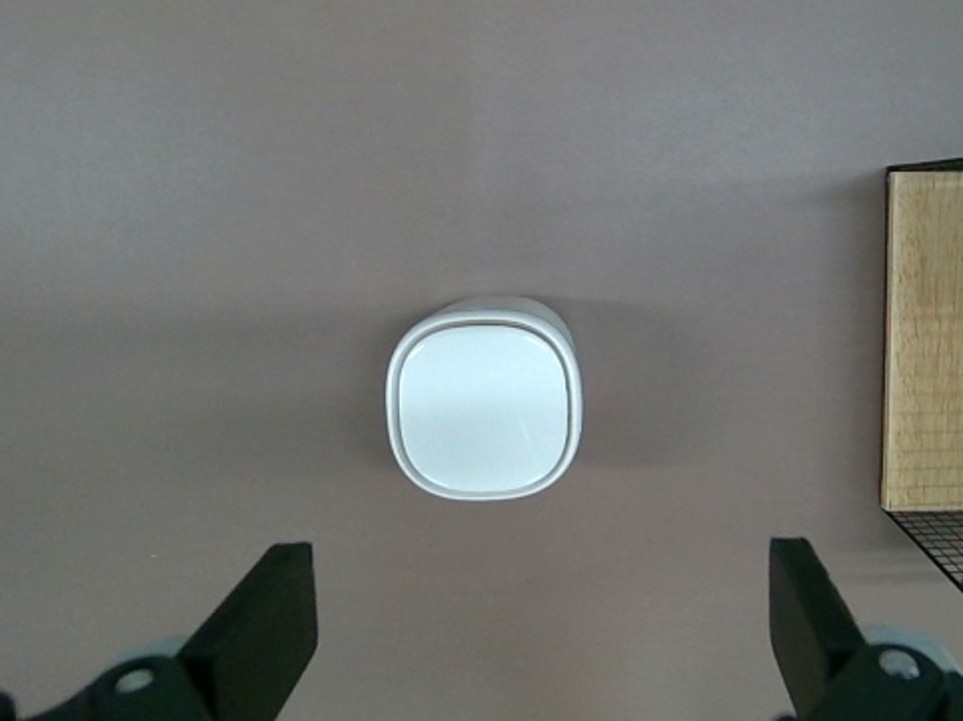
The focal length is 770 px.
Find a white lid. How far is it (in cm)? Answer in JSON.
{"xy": [484, 388], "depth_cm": 51.9}
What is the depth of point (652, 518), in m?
0.669
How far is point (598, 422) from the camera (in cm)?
66.0
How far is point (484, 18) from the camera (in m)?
0.626
